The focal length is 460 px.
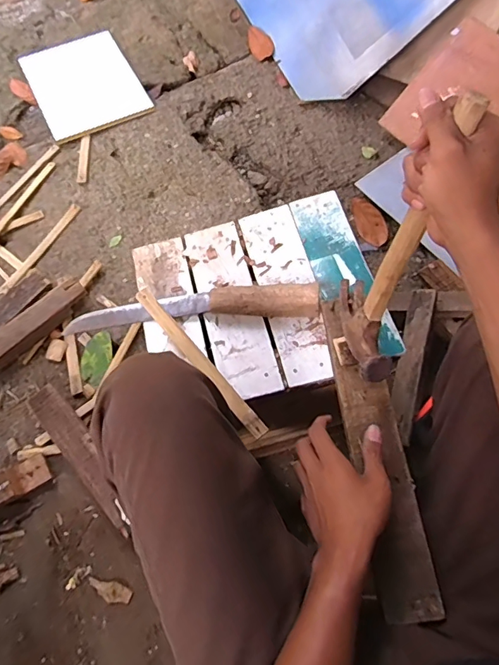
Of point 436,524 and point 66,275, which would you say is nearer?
point 436,524

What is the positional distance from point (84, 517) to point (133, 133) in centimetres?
97.5

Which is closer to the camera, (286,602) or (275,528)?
(286,602)

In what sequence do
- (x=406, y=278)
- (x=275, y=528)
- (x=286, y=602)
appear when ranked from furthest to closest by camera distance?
(x=406, y=278), (x=275, y=528), (x=286, y=602)

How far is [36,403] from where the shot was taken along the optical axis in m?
0.925

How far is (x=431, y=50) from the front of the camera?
118.1 centimetres

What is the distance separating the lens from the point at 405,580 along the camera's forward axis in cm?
48.7

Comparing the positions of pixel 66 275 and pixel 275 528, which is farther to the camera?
pixel 66 275

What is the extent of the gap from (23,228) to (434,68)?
1109 mm

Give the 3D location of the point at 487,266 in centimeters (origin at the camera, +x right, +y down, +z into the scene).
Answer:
(19.2, -5.3, 37.4)

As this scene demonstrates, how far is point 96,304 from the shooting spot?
1.064m

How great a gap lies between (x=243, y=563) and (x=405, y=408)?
0.583 metres

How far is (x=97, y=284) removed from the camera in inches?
42.87

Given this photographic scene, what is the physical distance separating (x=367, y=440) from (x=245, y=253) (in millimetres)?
341

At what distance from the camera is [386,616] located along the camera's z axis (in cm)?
47.9

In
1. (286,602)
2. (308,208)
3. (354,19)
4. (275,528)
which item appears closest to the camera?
(286,602)

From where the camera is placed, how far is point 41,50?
4.735 feet

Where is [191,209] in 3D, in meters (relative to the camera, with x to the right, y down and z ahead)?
(-0.146, -0.309, 1.166)

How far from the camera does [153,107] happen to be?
51.32 inches

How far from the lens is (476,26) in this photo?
110.4cm

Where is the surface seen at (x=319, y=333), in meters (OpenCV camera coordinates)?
(0.097, 0.002, 0.641)

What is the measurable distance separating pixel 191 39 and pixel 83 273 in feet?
2.866

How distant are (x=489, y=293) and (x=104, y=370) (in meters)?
0.826
